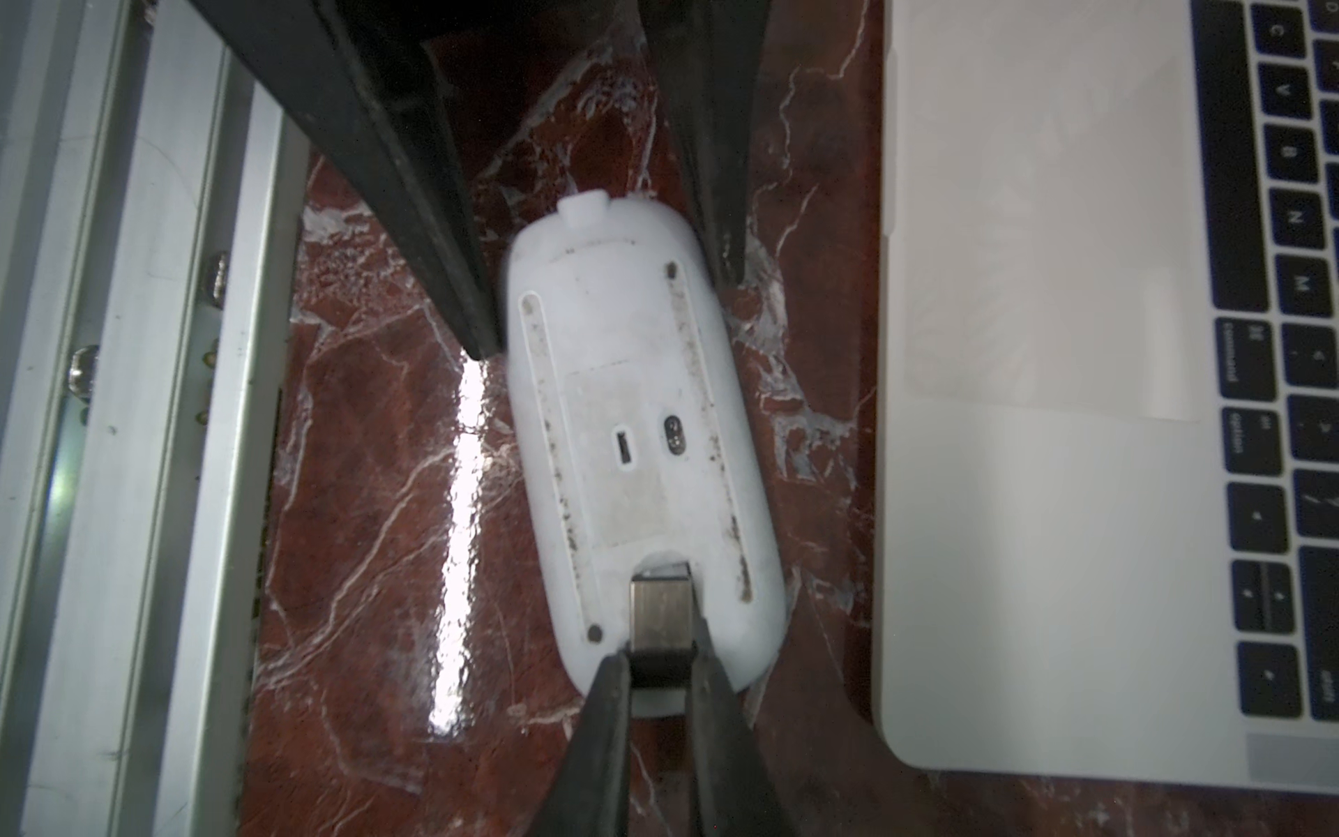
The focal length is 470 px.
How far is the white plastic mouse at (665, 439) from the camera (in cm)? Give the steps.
Actual span ≈ 5.2 cm
Opposite edges: (523, 467), (748, 424)
Span in pixels = √((748 − 523)² + (467 − 424)²) = 229 px
Distance = focal length × actual span ÷ span in pixels = 470 × 5.2 ÷ 229 = 10.7 cm
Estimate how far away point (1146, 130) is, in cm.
13.7
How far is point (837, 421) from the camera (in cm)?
13.1
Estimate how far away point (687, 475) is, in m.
0.10
